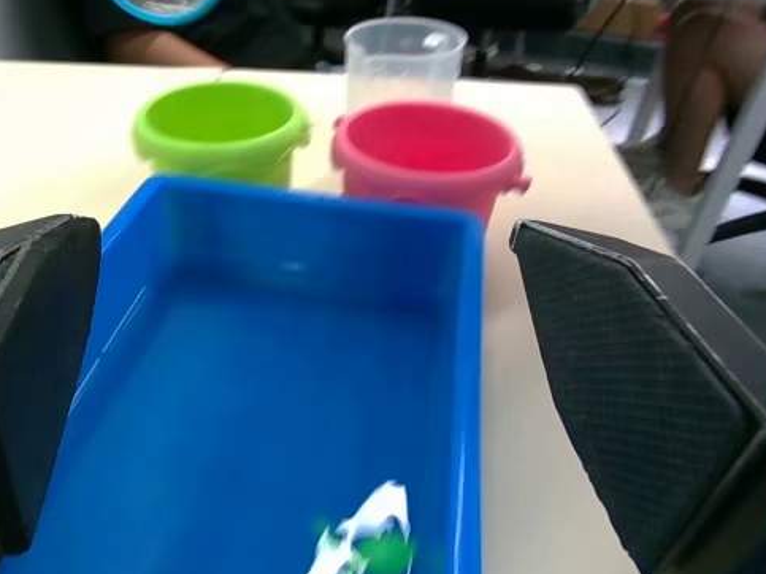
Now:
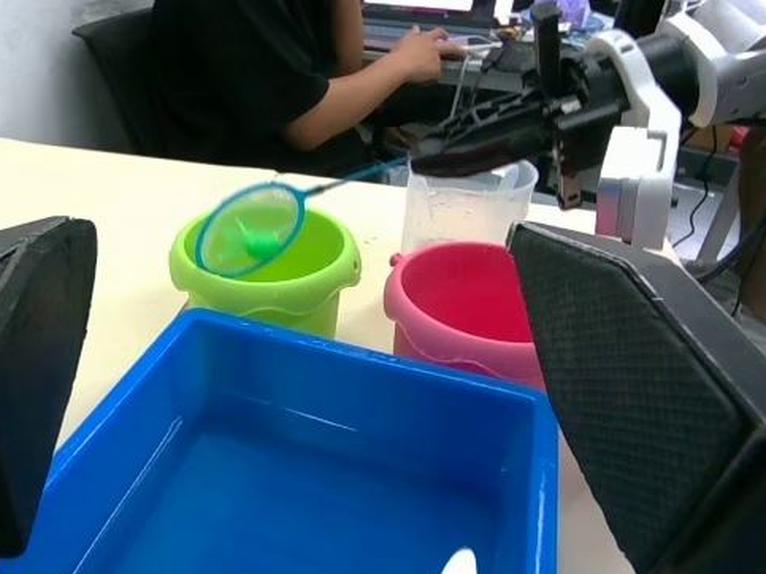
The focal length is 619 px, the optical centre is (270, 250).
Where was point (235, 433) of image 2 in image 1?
[207, 285]
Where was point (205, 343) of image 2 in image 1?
[171, 204]
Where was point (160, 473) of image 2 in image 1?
[143, 320]
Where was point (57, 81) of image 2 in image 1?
out of view
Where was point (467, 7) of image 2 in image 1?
out of view
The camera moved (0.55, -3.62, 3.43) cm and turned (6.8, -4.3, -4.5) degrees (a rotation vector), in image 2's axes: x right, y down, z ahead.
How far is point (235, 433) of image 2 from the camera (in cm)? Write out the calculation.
Match in image 1: (207, 285)
Lens distortion: small
Corrected for the turn = (207, 285) rotated by (-6.8, 4.3, 4.5) degrees = (248, 356)
Disparity in y = 356 - 433 = -77 px
Pixels from centre = 356 - 250 = 106 px
Depth = (focal length × move down - pixels from centre × move ahead) / disparity = (619 × (-3.62) - 106 × 3.43) / (-77) = (-2240.78 - 363.58) / (-77) = -2604.36 / (-77) = 33.8 cm
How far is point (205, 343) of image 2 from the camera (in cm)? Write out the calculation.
Match in image 1: (171, 204)
Lens distortion: small
Corrected for the turn = (171, 204) rotated by (-6.8, 4.3, 4.5) degrees = (219, 272)
Disparity in y = 272 - 343 = -71 px
Pixels from centre = 272 - 250 = 22 px
Depth = (focal length × move down - pixels from centre × move ahead) / disparity = (619 × (-3.62) - 22 × 3.43) / (-71) = (-2240.78 - 75.46) / (-71) = -2316.24 / (-71) = 32.6 cm
